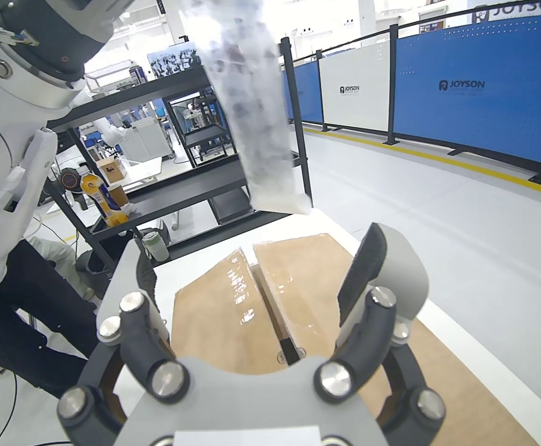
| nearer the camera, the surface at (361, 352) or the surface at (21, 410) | the surface at (361, 352) |
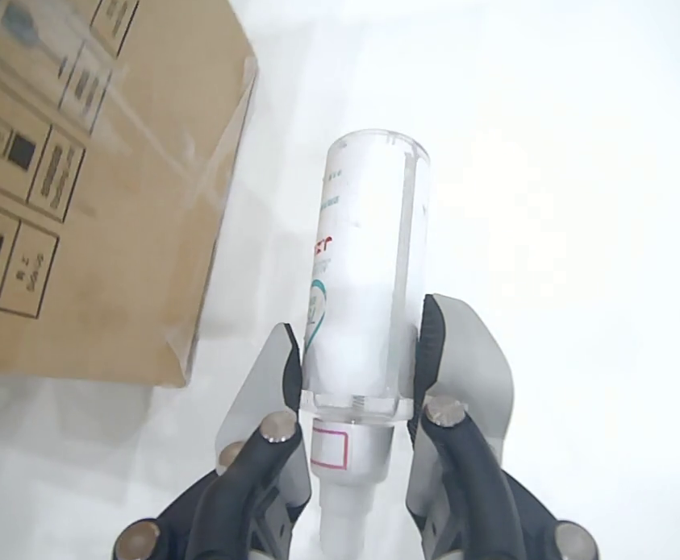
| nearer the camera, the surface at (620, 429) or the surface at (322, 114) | the surface at (620, 429) |
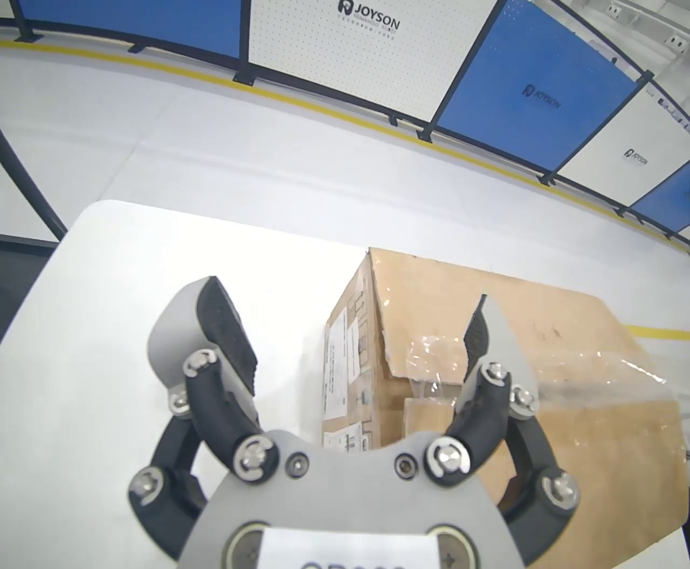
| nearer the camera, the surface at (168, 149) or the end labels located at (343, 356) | the end labels located at (343, 356) |
